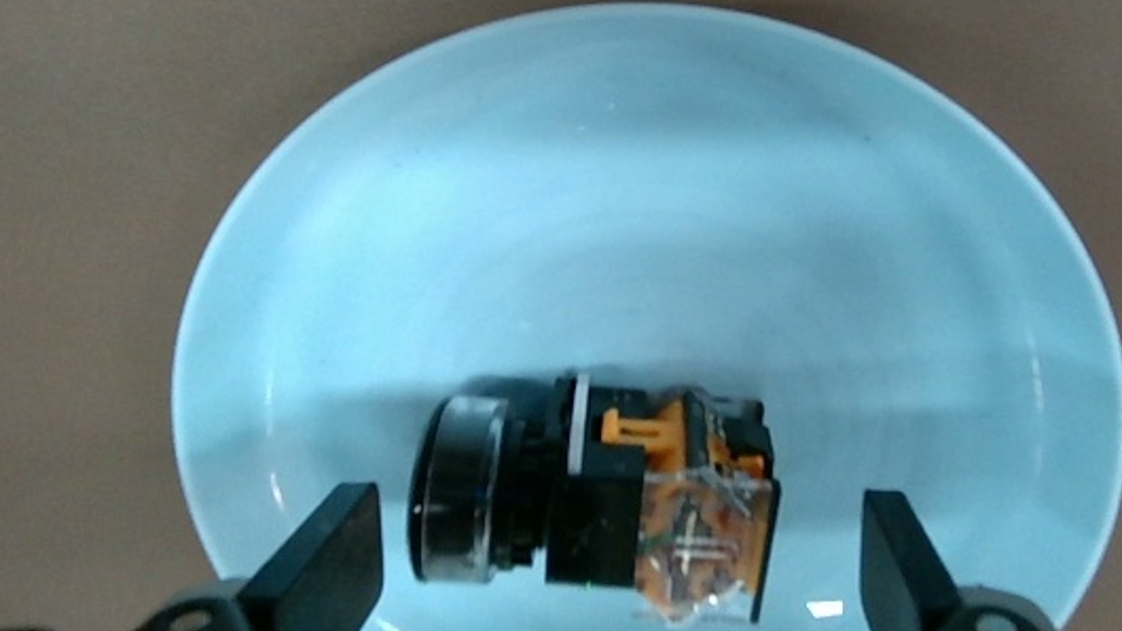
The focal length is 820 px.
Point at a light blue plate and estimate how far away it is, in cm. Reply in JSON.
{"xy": [642, 195], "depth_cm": 15.8}
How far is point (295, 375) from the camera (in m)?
0.17
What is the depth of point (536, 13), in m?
0.14
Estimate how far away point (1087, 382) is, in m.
0.15
